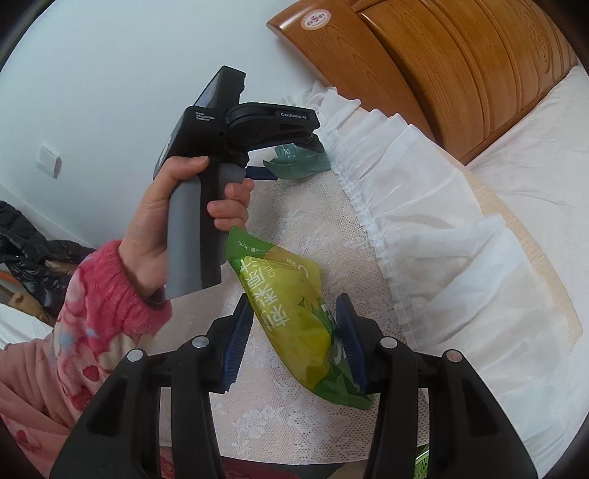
Q: how far away is the yellow-green pouch @ (280,295) from the camera in this shot
Give it in centimetres.
A: 10.0 cm
Q: how far is the point at (410,254) from the yellow-green pouch @ (280,295) in real life
Give it in centimetres.
A: 9.8 cm
Q: Of the point at (218,210) and the point at (451,378), which is a longer way from the camera?
A: The point at (218,210)
Q: The point at (405,231) or the point at (291,71): which one is nearer the camera?
A: The point at (405,231)
Q: What's the depth to the point at (173,76) in centimetres?
A: 34.3 cm
Q: depth from camera for the point at (143,227)
Give it in centimetres.
A: 14.3 cm
Q: Estimate the distance between the camera and the point at (410,254). Give it in centimetres.
A: 14.2 cm
